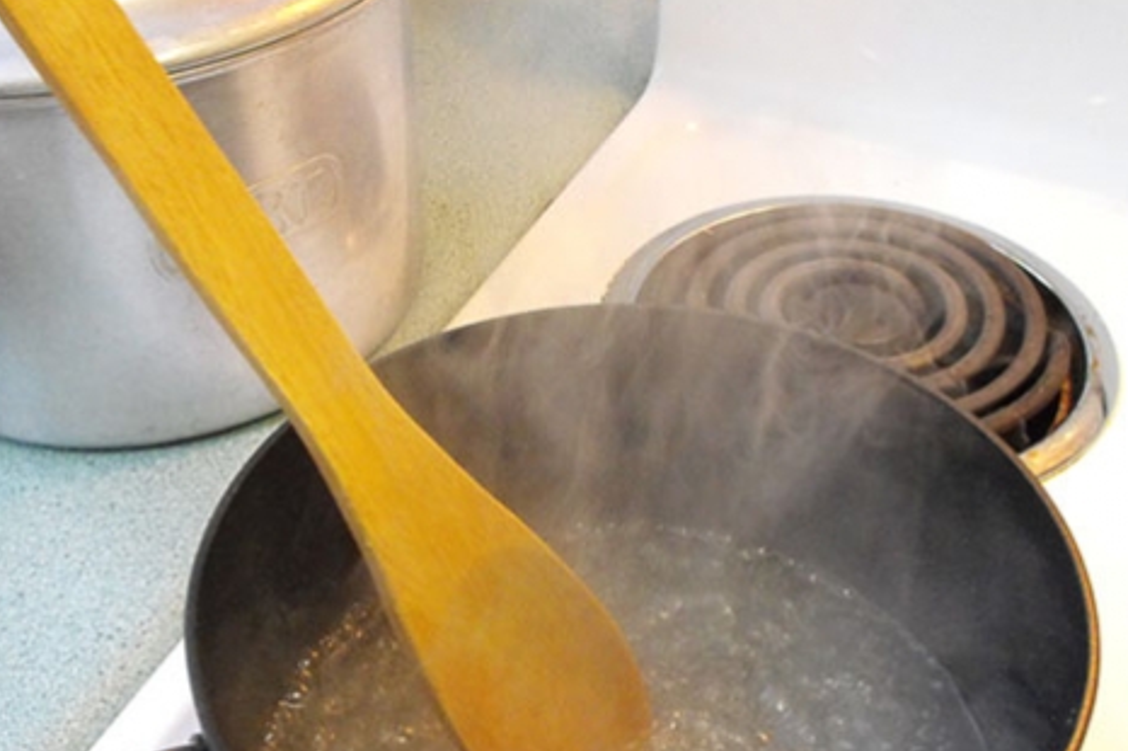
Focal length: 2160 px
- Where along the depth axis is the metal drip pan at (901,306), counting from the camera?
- Maybe 0.811 m.
